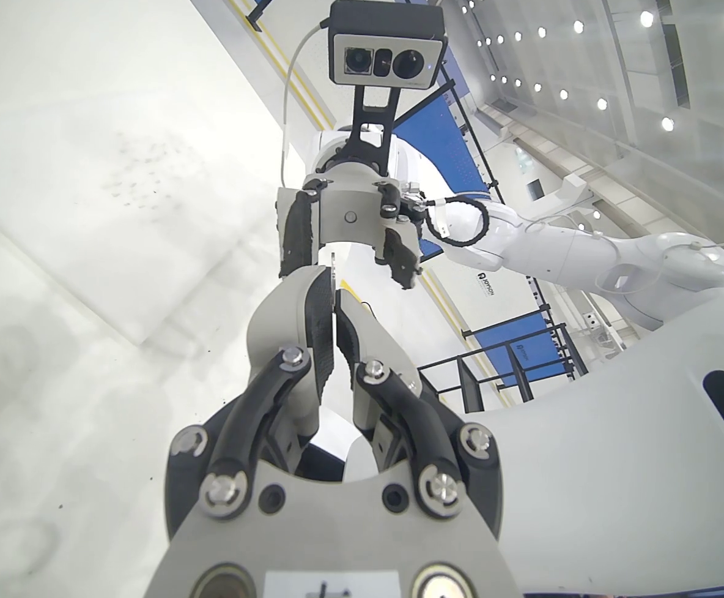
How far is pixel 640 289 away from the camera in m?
0.377

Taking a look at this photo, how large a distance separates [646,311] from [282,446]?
1.624ft

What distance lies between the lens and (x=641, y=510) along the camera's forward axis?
0.244 meters

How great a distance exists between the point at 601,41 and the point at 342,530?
6093mm

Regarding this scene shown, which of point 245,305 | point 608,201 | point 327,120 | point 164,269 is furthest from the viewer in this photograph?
point 608,201

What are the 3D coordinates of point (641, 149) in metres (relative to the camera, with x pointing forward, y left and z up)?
(4.188, -4.123, 2.196)

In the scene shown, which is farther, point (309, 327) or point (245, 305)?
point (245, 305)

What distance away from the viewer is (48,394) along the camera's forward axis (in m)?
0.165

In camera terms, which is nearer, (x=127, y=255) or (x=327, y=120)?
(x=127, y=255)

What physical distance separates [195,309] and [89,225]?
0.368 feet

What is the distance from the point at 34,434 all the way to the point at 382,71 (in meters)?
0.308

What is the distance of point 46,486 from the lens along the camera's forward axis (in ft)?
0.489

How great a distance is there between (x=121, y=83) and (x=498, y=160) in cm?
650.8

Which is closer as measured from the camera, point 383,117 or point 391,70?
point 391,70

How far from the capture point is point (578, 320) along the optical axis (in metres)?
4.463

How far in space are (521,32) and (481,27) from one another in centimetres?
68.9

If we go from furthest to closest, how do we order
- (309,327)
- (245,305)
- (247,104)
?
(247,104), (245,305), (309,327)

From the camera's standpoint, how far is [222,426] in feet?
0.254

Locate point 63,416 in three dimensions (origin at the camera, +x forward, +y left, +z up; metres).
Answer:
(0.169, 0.196, -0.078)

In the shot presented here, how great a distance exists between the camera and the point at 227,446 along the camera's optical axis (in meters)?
0.065

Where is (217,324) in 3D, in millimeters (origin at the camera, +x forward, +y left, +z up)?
(298, 153, -27)

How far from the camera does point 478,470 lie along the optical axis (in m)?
0.071

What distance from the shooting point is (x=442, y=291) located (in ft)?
13.597
